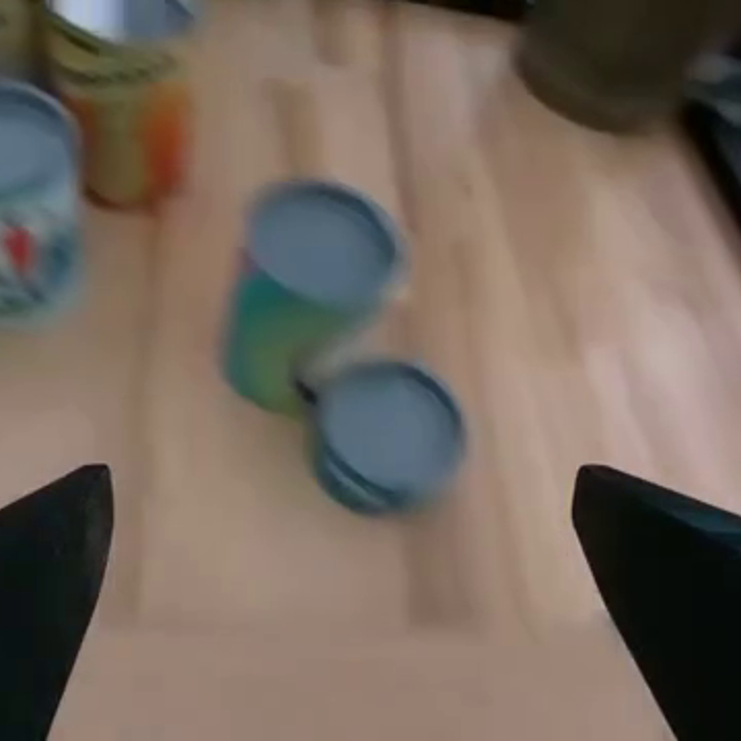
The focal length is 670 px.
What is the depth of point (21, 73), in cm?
31.3
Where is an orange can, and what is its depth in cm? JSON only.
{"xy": [116, 40], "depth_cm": 27.6}
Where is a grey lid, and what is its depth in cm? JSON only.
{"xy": [390, 422], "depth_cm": 28.8}
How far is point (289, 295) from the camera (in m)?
0.243
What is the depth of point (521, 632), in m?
0.279
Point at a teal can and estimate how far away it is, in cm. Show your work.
Location: (322, 250)
Edge pixels: (290, 414), (337, 185)
Apparent span = sqrt((337 - 290)^2 + (414 - 185)^2) = 234 px
Real span: about 10.3 cm
Distance from the camera = focal length * real span / apparent span = 670 * 10.3 / 234 = 29.5 cm
